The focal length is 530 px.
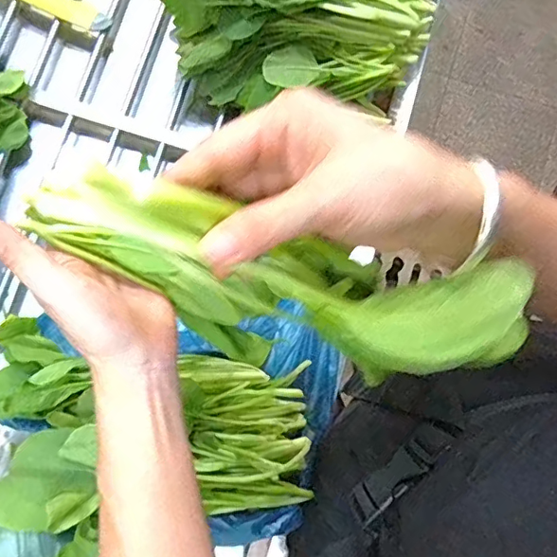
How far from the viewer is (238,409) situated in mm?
470

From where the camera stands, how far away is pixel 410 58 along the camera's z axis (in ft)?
1.659

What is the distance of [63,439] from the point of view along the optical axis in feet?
1.365

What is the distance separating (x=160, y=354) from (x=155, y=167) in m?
0.335

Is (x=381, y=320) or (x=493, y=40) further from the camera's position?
(x=493, y=40)

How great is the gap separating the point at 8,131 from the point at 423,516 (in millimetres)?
510

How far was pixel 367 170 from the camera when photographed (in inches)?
8.13

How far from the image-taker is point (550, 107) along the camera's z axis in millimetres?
1422

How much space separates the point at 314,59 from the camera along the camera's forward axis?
1.708 ft

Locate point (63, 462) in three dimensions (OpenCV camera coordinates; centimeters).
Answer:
(-16.4, 14.1, 40.8)

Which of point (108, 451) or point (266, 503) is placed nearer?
point (108, 451)

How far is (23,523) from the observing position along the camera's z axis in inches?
15.45

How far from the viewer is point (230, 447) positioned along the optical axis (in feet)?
1.440

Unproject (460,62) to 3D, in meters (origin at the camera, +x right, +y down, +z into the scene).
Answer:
(0.503, -0.597, 1.469)

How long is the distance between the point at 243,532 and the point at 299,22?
1.529 ft

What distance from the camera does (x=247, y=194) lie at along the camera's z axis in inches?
9.94

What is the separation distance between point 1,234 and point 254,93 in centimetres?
33.7

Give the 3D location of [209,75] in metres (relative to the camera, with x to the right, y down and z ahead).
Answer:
(-0.072, -0.214, 0.561)

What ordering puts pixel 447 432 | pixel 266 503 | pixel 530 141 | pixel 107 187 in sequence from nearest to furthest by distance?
pixel 107 187
pixel 447 432
pixel 266 503
pixel 530 141

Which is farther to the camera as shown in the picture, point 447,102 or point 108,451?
point 447,102

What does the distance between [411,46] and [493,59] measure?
44.26 inches

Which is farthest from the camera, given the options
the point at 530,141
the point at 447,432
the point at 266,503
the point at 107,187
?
the point at 530,141

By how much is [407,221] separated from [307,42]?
0.366 meters
